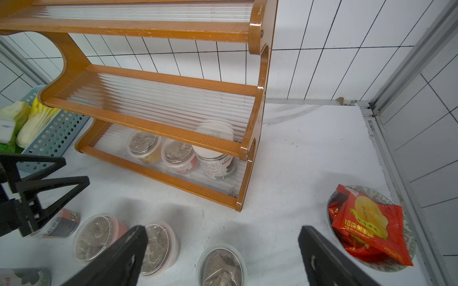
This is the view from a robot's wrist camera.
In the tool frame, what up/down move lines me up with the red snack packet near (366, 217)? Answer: Down 12.3 cm
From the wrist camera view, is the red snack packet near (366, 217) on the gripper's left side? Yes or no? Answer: No
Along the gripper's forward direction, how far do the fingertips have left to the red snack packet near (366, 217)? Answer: 11.5 cm
